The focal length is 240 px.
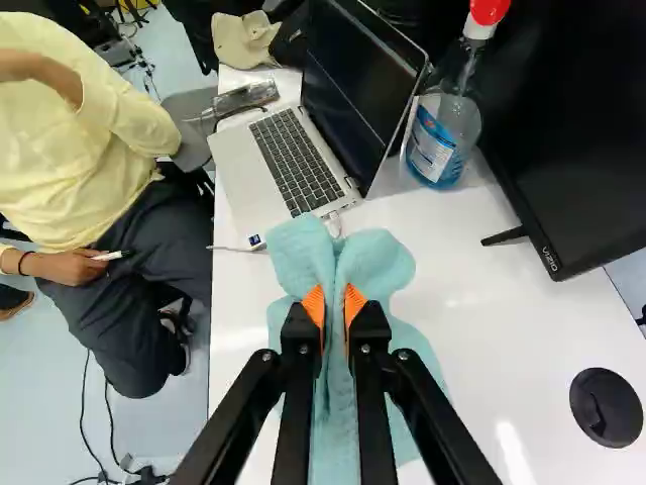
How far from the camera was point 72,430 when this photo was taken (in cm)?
104.5

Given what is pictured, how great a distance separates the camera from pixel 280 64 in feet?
2.031

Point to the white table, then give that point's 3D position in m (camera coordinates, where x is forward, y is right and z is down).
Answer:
[485,304], at (0.347, 0.221, 0.077)

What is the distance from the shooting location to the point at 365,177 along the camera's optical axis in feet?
1.361

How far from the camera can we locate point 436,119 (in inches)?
13.45

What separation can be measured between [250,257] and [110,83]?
1.537 feet

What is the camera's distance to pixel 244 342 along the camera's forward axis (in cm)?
36.0

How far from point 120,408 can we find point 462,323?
1488 mm

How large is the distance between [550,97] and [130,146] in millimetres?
762

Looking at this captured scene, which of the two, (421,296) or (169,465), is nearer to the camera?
(421,296)

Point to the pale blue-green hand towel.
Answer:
[379, 265]

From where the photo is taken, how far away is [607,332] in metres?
0.313

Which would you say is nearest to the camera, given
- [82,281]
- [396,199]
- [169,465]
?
[396,199]

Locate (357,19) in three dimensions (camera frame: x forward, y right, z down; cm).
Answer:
(32.8, 3.5, -32.0)

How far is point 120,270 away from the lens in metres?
0.616

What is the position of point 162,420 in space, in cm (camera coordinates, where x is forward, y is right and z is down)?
(102.6, -73.9, 73.6)

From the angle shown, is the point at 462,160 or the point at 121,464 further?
the point at 121,464

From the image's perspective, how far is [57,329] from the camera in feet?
4.093

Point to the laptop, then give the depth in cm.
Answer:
(294, 163), 47.6 cm

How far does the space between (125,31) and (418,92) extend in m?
3.883
